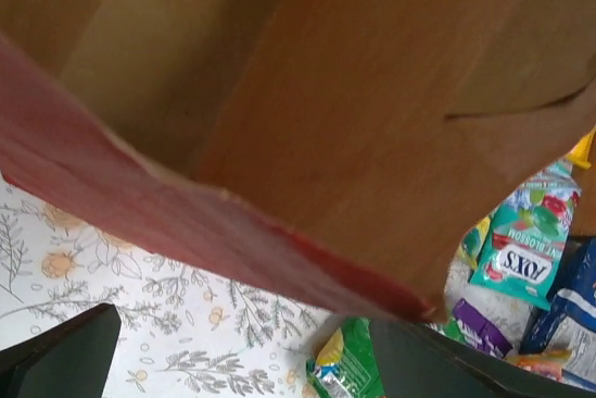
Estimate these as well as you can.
Query: distance left right from fingers to the green packet at pixel (343, 373)? Reply in plain English.
Result: For the green packet at pixel (343, 373): 8.4 centimeters right.
Query: Give the distance from the end effector fingertips to the purple packet at pixel (481, 334). Reply in plain English.
Result: About 43.1 centimeters straight-line.
Query: After going 4 centimeters forward, am I still short of the green packet at pixel (343, 373)? True or false?
Result: True.
